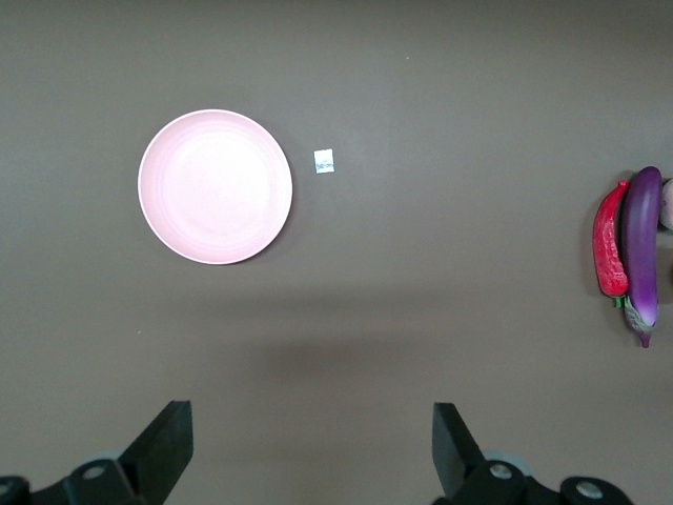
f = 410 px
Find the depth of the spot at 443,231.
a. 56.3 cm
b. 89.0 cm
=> a
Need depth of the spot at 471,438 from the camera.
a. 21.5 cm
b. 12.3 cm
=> b
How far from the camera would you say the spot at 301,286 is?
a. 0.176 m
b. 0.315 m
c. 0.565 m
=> c
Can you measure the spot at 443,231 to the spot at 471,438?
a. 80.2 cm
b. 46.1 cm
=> b
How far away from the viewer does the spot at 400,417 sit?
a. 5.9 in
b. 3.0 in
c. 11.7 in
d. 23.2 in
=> d
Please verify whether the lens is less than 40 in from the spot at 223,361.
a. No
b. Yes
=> b
